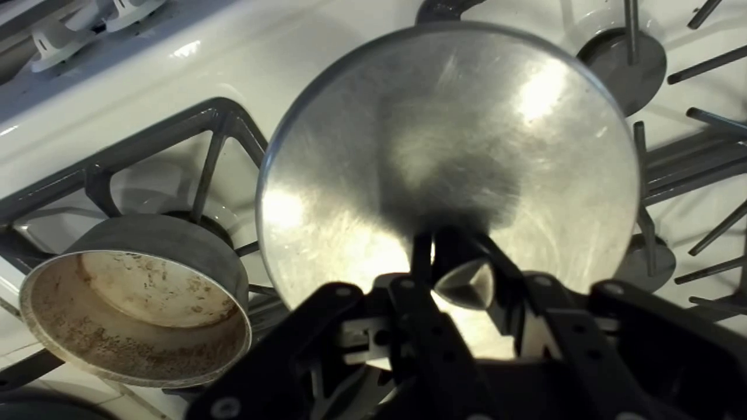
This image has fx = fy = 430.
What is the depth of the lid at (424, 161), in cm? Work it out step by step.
Physical size ≈ 14.0 cm
Edges: (261, 171), (634, 150)
Size in pixels = √((634 - 261)² + (171 - 150)²) = 374 px
Depth = focal length · physical size / size in pixels = 430 · 14.0 / 374 = 16.1 cm
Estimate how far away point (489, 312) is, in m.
0.16
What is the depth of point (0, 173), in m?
0.34
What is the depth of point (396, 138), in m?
0.15
